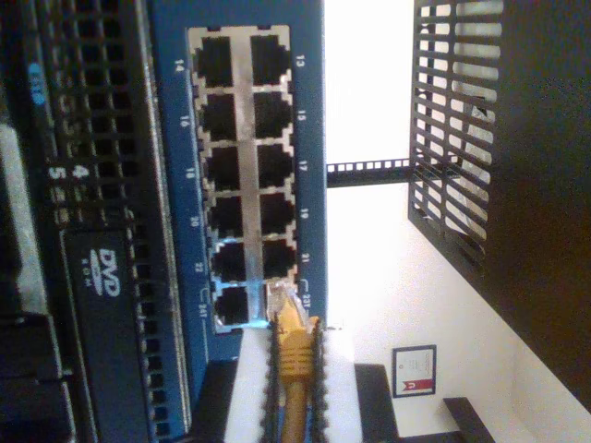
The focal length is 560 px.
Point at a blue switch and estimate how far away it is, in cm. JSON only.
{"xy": [176, 138], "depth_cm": 14.9}
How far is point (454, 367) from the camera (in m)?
2.886
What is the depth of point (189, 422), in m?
0.169
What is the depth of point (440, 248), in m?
0.497
